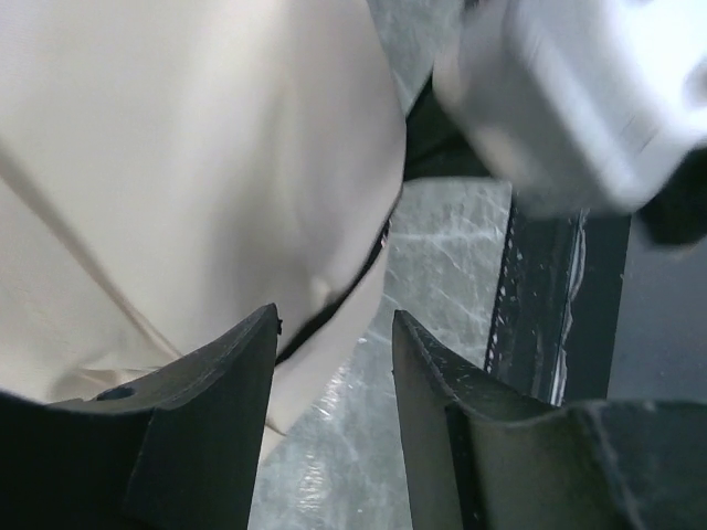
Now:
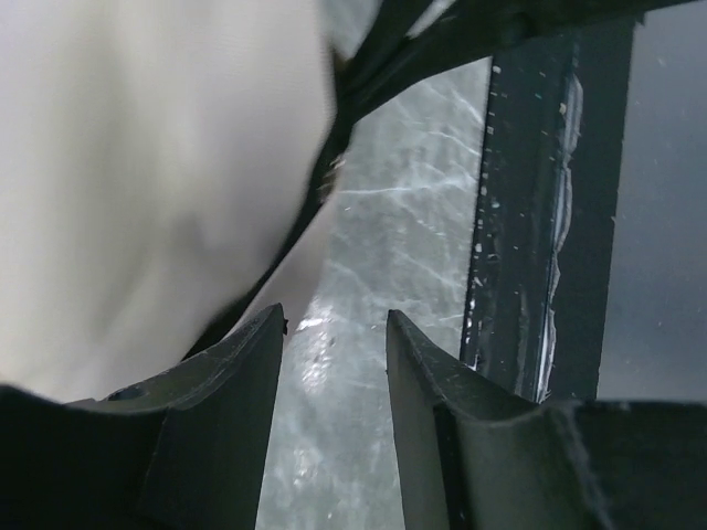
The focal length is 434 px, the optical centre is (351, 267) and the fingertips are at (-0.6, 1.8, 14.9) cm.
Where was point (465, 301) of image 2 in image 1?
[489, 335]
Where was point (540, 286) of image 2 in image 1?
[554, 329]
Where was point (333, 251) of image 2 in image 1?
[384, 283]
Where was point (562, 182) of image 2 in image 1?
[578, 241]
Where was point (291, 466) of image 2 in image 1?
[331, 462]
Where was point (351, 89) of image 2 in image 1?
[412, 160]
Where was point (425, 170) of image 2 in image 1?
[463, 223]
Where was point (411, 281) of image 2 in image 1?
[444, 313]
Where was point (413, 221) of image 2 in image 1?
[449, 263]
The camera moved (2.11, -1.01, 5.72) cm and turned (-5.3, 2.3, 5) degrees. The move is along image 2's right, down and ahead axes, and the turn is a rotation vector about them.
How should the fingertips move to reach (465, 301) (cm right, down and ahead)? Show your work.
Same point in image 1: (489, 335)
Lens distortion: small
Without the rotation = (489, 335) rotated by (5.3, -2.3, -5) degrees = (472, 283)
Shift in y = 283 - 301 = -18 px
Pixels from centre = 283 - 267 = 16 px
Depth = (focal length · move down - pixels from centre · move ahead) / shift = (434 · (-1.01) - 16 · 5.72) / (-18) = (-438.34 - 91.52) / (-18) = -529.86 / (-18) = 29.4 cm
Right of the camera = (x - centre x) · depth / focal length = (465 - 351) · 29.4 / 434 = 7.7 cm
Down from the camera = (y - centre y) · depth / focal length = (301 - 267) · 29.4 / 434 = 2.3 cm
From the fingertips = (right, down, depth) - fingertips = (7.7, 2.3, 29.4) - (-0.6, 1.8, 14.9) = (8.3, 0.5, 14.5) cm
Between the fingers? no
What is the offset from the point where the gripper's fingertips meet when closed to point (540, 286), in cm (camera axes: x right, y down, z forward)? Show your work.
Same point in image 1: (554, 329)
Lens distortion: small
Without the rotation = (554, 329) rotated by (5.3, -2.3, -5) degrees = (535, 271)
Shift in y = 271 - 286 = -15 px
Pixels from centre = 271 - 267 = 4 px
Depth = (focal length · move down - pixels from centre · move ahead) / shift = (434 · (-1.01) - 4 · 5.72) / (-15) = (-438.34 - 22.88) / (-15) = -461.22 / (-15) = 30.7 cm
Right of the camera = (x - centre x) · depth / focal length = (540 - 351) · 30.7 / 434 = 13.4 cm
Down from the camera = (y - centre y) · depth / focal length = (286 - 267) · 30.7 / 434 = 1.3 cm
From the fingertips = (right, down, depth) - fingertips = (13.4, 1.3, 30.7) - (-0.6, 1.8, 14.9) = (14.0, -0.5, 15.8) cm
Between the fingers? no
